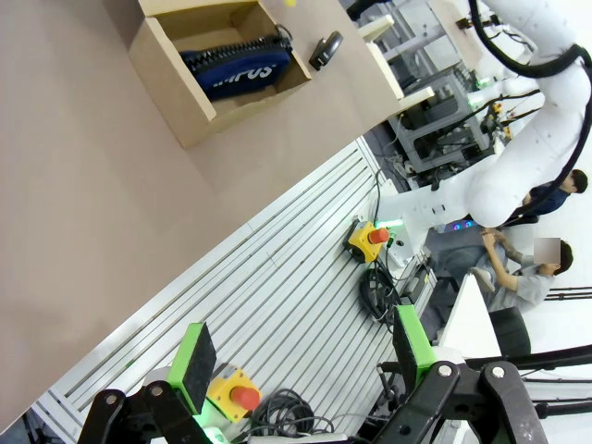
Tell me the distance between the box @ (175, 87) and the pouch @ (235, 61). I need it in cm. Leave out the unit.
9.3
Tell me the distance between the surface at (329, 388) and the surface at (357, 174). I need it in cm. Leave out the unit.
58.2
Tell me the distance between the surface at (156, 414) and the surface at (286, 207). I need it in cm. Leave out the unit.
67.8
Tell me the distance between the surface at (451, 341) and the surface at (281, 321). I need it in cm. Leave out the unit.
64.1
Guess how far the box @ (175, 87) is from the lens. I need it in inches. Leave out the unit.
15.6
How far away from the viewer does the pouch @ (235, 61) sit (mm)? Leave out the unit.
426
